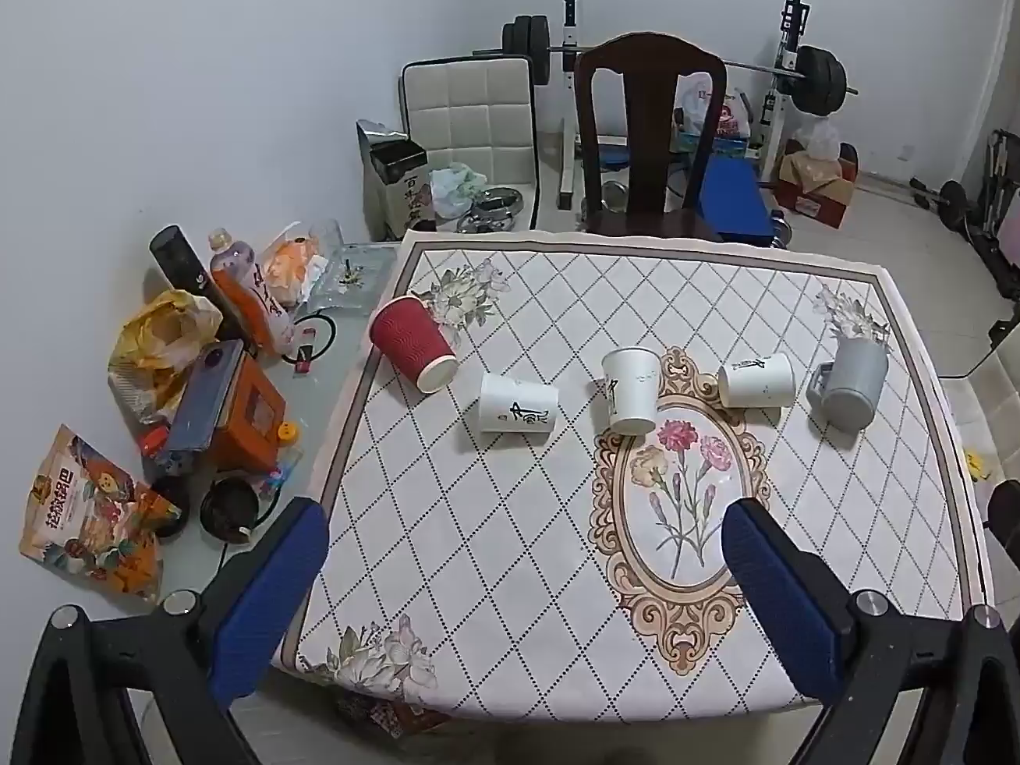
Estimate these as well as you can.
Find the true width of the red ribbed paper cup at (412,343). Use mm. Close to 79 millimetres.
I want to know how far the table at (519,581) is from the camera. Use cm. I'd say 46.6 centimetres.
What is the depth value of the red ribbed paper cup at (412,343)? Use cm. Roughly 58.8 centimetres.
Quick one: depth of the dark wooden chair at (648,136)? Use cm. Its depth is about 119.9 centimetres.
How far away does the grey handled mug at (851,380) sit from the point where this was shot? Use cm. Somewhere near 49.8 centimetres.
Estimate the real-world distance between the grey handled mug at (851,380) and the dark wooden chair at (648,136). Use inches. Estimated: 37.6 inches.
